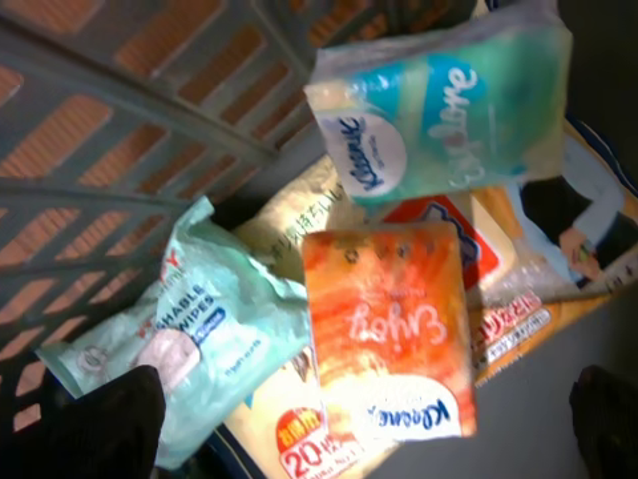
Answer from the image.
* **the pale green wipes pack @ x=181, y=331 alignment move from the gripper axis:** Left 6.9cm, down 3.3cm
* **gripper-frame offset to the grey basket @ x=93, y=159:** Left 6.7cm, up 4.3cm, forward 3.5cm
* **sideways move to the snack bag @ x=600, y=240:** Right 9.0cm
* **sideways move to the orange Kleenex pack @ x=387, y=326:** Right 0.9cm
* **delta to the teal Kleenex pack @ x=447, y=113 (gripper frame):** Right 2.5cm, up 5.0cm, forward 5.9cm
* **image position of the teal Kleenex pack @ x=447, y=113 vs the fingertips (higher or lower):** Higher
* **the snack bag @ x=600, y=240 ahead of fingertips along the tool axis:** 7.5cm
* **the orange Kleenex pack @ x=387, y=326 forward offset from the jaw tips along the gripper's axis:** 4.5cm
